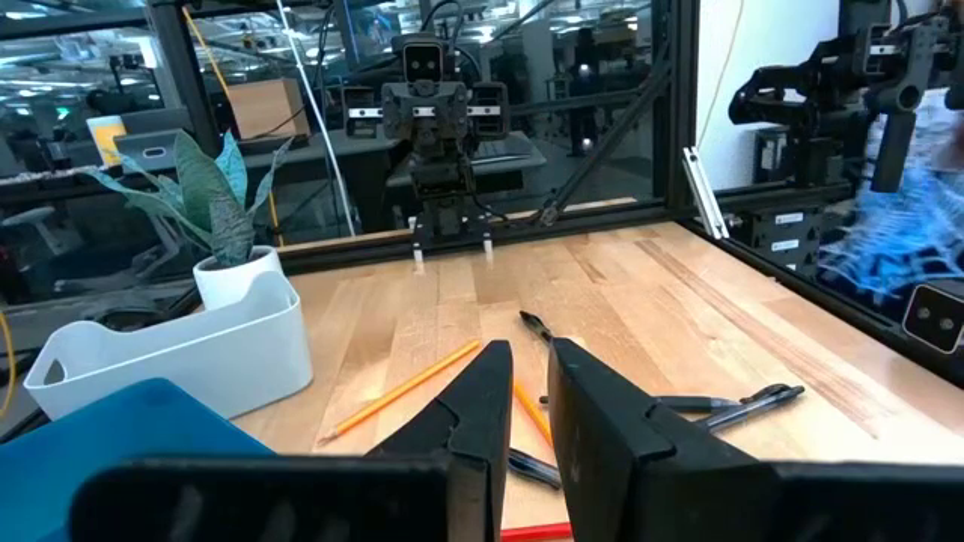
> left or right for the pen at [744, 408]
right
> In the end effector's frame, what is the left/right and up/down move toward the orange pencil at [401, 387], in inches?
3.3 in to the left, 7.1 in down
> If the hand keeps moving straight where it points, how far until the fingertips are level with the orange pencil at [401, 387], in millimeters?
268 mm
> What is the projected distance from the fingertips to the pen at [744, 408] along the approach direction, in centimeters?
19.0 cm
